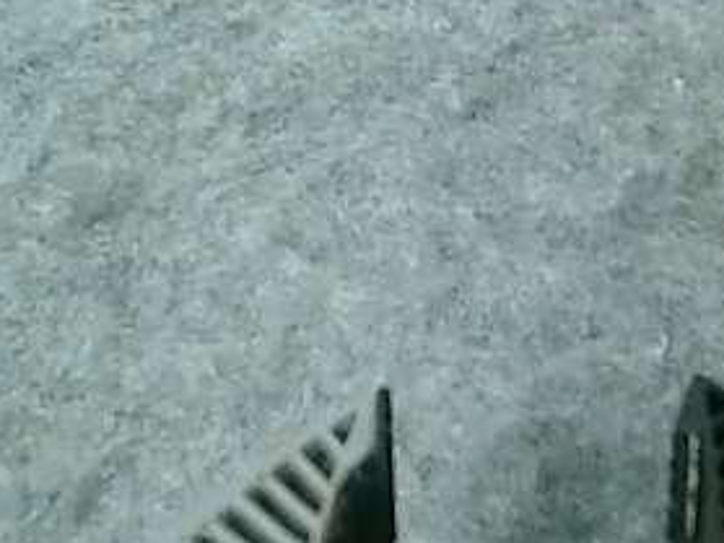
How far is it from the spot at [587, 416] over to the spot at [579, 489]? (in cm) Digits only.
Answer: 1.2
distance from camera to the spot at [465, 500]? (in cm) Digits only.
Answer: 18.5
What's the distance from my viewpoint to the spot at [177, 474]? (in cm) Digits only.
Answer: 19.6
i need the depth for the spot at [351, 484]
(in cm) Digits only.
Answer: 11.1
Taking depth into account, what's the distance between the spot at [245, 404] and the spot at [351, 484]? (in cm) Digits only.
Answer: 9.1
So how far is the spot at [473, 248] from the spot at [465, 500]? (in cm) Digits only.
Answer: 4.5
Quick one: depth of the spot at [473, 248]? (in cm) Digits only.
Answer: 20.6
